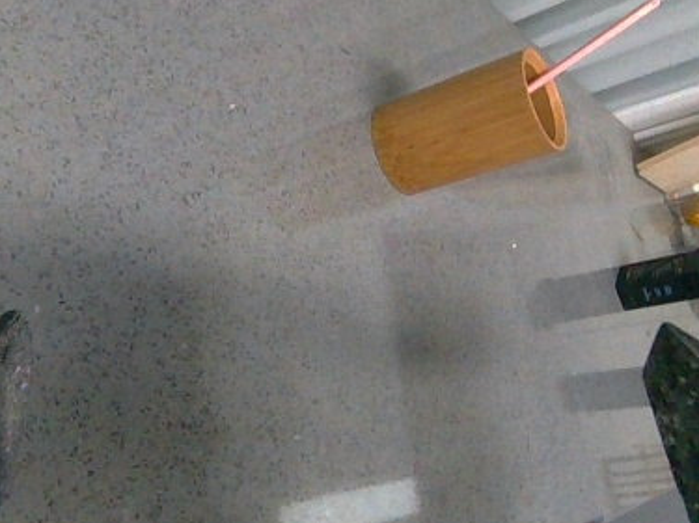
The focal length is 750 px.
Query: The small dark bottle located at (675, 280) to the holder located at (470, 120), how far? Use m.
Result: Best guess: 0.640 meters.
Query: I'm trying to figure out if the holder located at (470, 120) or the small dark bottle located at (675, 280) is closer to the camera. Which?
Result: Looks like the holder.
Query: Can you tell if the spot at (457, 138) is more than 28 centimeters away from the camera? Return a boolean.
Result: true
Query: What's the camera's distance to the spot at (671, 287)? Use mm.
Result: The camera is 1068 millimeters from the spot at (671, 287).
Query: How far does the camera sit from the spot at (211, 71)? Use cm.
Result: Close to 43.8 centimeters.
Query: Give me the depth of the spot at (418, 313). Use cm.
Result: About 58.6 centimeters.
